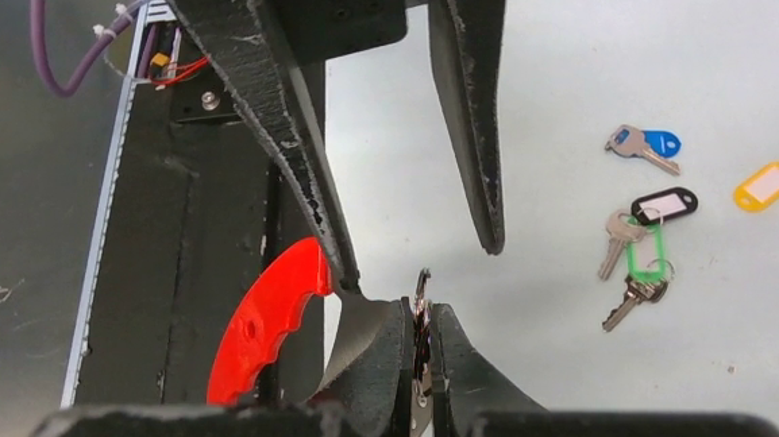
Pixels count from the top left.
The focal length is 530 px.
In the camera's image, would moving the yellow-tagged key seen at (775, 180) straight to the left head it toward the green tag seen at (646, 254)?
yes
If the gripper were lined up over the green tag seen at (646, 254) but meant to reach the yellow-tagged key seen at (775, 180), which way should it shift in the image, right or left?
right
